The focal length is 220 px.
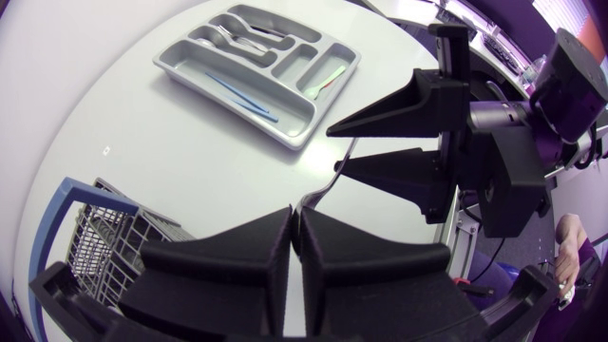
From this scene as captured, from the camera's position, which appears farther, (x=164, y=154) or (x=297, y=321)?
(x=164, y=154)

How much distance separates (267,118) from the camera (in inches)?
14.22

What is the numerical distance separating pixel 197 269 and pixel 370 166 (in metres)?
0.140

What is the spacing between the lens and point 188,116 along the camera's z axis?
356 millimetres

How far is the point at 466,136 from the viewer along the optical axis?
100 millimetres

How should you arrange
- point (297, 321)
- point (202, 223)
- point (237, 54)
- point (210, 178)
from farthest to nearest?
point (237, 54) > point (210, 178) > point (202, 223) > point (297, 321)

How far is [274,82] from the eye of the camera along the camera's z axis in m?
0.349

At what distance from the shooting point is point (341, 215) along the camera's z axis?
304 millimetres

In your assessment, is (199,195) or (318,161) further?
(318,161)

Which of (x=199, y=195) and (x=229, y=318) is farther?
(x=199, y=195)

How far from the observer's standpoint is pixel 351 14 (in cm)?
57.7

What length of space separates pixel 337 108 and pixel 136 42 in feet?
2.097

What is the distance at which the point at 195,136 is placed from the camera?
34.0 cm

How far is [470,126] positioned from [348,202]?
0.778ft

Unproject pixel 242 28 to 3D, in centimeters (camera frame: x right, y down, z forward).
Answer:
(-12.5, -30.3, 44.0)

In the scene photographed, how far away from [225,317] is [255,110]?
1.167ft

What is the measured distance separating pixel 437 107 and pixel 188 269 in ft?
0.428

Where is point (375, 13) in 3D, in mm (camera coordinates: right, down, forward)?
(289, -506, 612)

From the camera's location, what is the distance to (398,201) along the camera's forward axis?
320 millimetres

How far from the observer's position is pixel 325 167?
33.6 cm

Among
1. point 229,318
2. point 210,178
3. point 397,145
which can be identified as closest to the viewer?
point 229,318

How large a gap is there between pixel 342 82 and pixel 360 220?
247 millimetres

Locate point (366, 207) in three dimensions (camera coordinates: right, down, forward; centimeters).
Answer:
(11.0, 8.1, 31.2)
